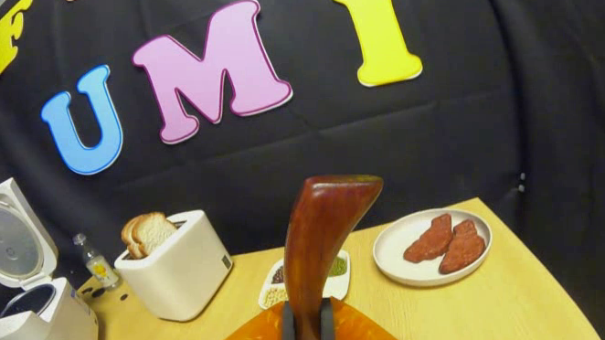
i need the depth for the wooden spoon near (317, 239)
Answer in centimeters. 10.0 centimeters.
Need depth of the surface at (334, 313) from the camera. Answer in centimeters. 11.3 centimeters.
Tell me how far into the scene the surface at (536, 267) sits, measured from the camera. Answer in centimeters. 28.5 centimeters.
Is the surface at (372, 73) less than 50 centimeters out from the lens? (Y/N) N.
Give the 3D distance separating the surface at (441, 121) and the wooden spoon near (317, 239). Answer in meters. 0.641 meters.
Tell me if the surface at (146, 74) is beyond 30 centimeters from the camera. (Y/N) Y.
